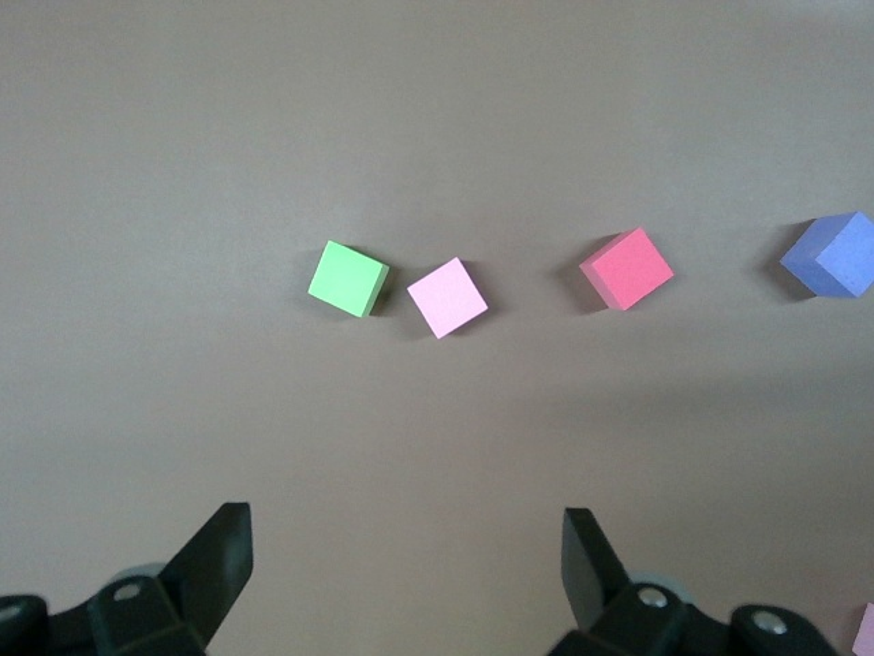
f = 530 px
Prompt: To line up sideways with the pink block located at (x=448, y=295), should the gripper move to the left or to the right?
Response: right

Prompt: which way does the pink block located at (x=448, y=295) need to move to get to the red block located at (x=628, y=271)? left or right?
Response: right

